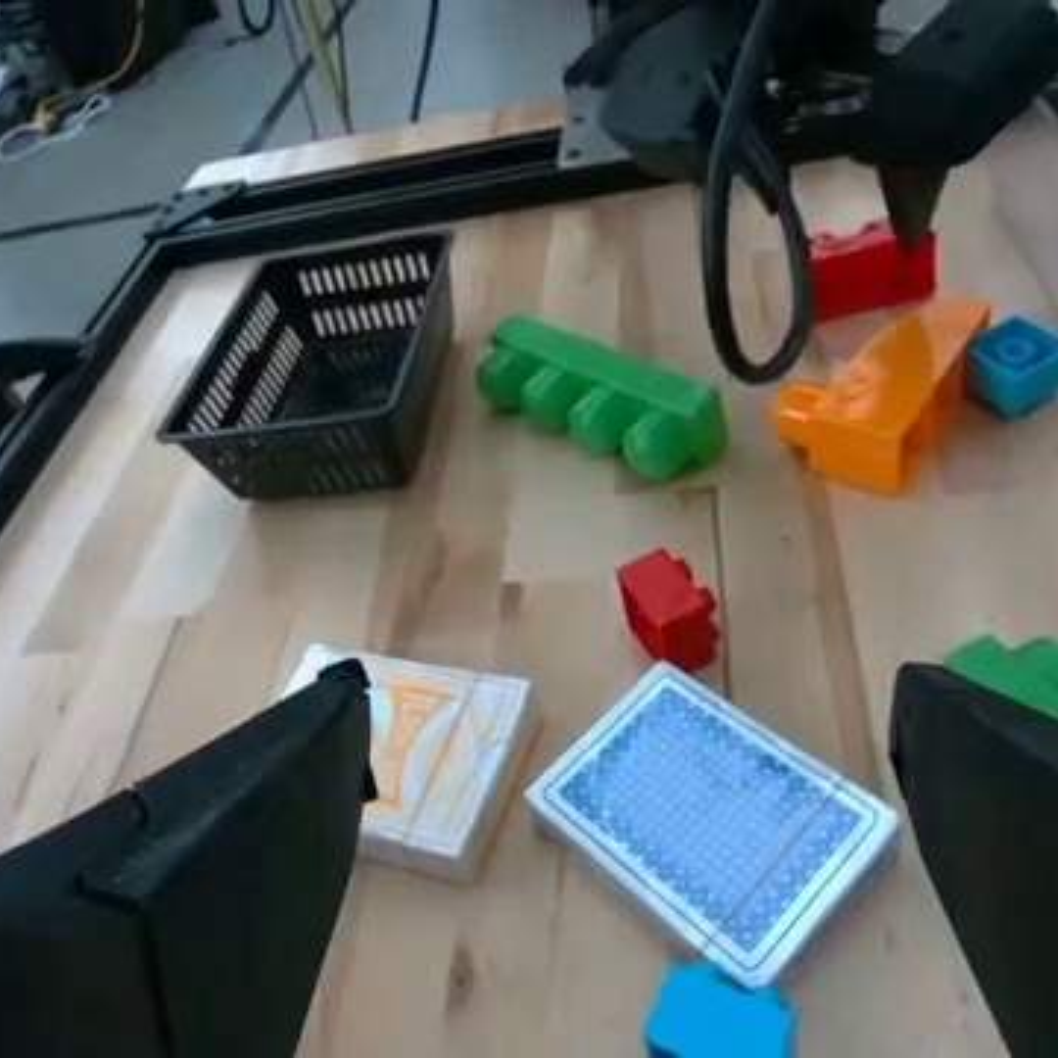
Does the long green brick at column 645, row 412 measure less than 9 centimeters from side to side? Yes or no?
yes
